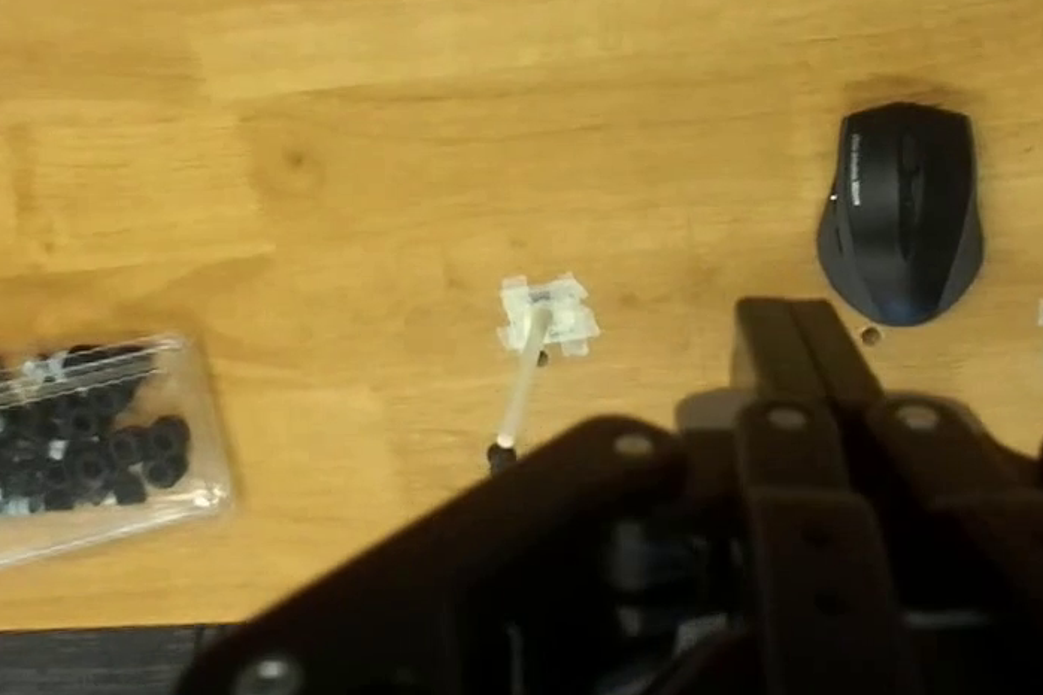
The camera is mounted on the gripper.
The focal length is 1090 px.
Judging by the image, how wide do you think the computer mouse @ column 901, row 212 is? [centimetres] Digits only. 6.9
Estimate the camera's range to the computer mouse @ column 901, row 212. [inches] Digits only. 19.0
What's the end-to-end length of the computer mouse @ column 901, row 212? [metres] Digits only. 0.105
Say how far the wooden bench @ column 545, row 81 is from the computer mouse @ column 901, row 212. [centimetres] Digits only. 16.9
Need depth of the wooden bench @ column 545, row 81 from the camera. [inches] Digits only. 19.5
